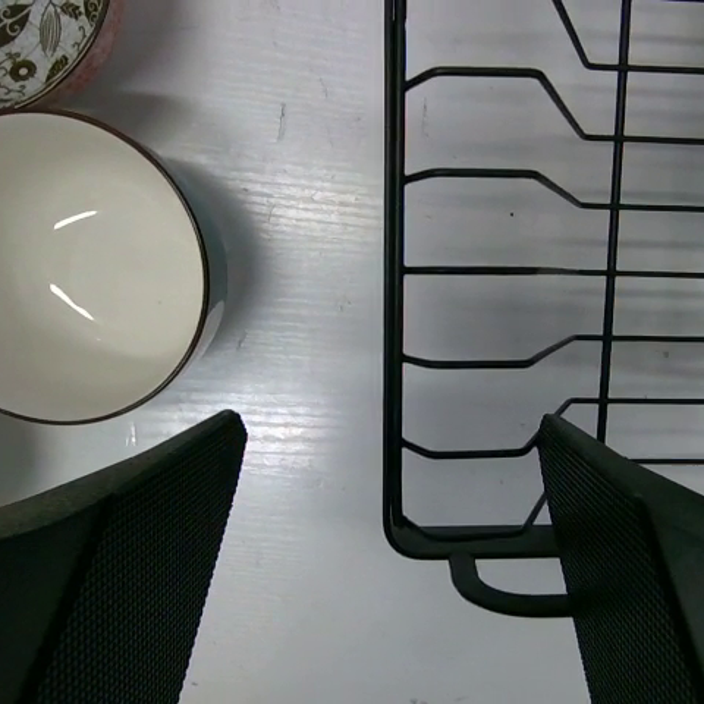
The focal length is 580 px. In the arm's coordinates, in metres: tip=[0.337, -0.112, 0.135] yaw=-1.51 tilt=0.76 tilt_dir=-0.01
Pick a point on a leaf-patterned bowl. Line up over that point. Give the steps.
Leaf-patterned bowl: pixel (13, 52)
Where the gripper would land: (384, 360)
Offset right in the picture ~ -0.160 m
Offset up in the picture ~ 0.134 m
Picture right, in the arm's axes = (cos(yaw), sin(yaw)) = (cos(-1.51), sin(-1.51)) = (0.061, -0.998)
Picture up, in the arm's axes = (-sin(yaw), cos(yaw)) = (0.998, 0.061)
Move = offset right * picture right + offset up * picture up = -0.160 * (0.061, -0.998) + 0.134 * (0.998, 0.061) = (0.124, 0.168) m
Target = tip + move = (0.337, -0.112) + (0.124, 0.168) = (0.461, 0.056) m
Length of the move = sqrt(0.124**2 + 0.168**2) = 0.209 m
Lined up already (within 0.02 m)? 0.209 >= 0.02, so no
